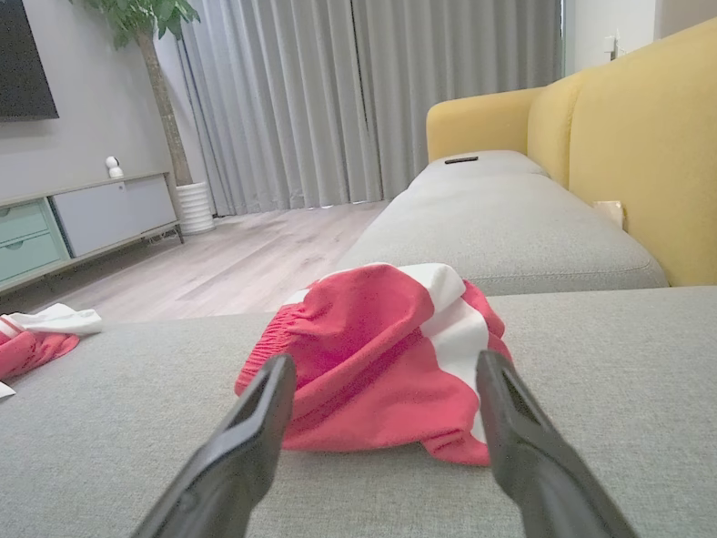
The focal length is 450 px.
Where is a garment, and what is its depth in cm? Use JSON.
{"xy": [384, 334], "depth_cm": 24.7}
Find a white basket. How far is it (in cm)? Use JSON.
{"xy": [190, 193], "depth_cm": 339.0}
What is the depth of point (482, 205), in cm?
103.8
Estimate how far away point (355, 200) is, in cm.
399.5
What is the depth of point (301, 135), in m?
3.845
